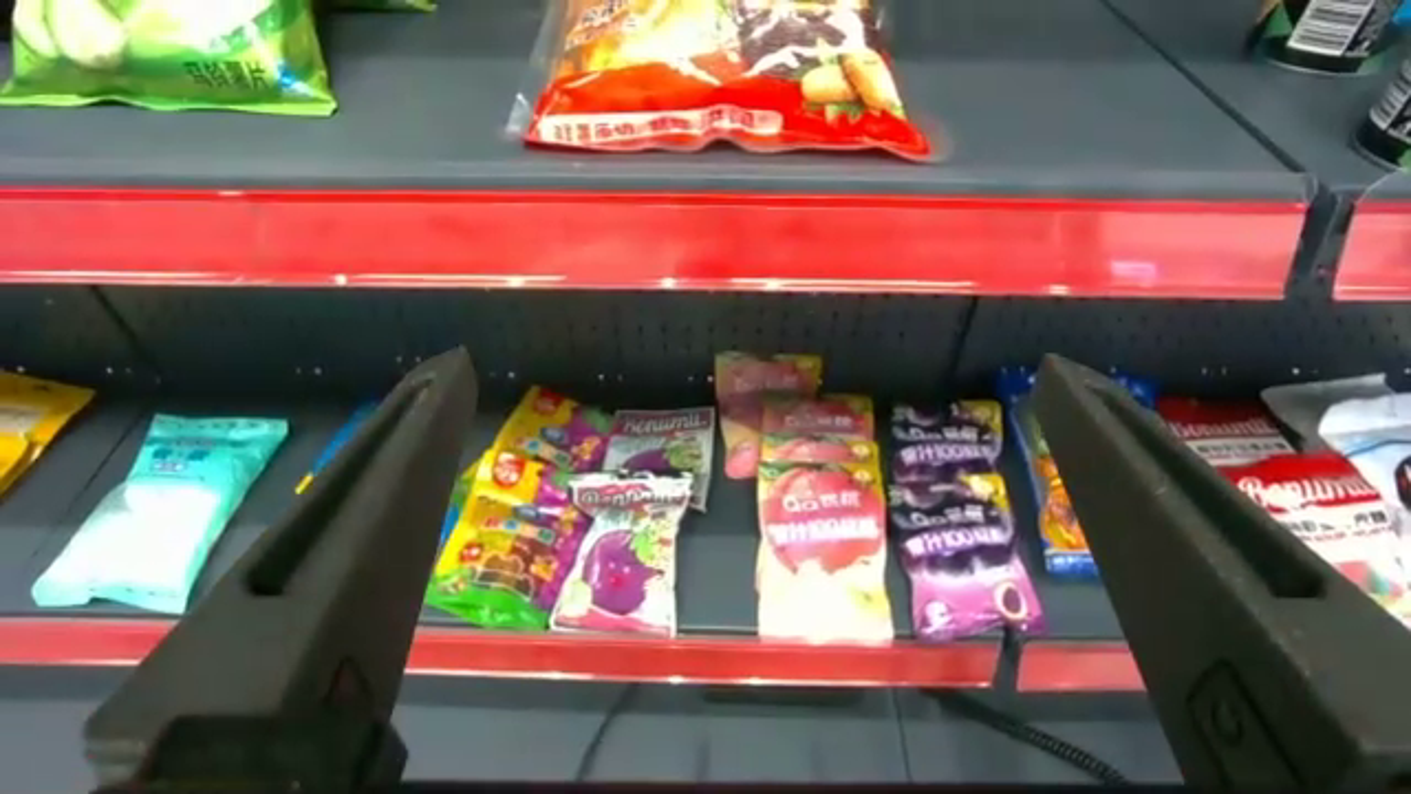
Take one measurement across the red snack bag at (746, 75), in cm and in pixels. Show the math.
Actual size ≈ 15.5 cm
Edges: (545, 70), (895, 80)
Size in the image = √((895 - 545)² + (80 - 70)²) = 350 px
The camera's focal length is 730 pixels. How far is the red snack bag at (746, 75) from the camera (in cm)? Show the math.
Distance = focal length · actual size / size in the image = 730 · 15.5 / 350 = 32.3 cm
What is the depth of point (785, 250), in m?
0.307
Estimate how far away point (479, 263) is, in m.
0.313
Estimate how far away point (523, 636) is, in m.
0.600
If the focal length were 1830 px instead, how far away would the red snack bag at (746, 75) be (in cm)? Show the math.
Distance = focal length · actual size / size in the image = 1830 · 15.5 / 350 = 81.0 cm
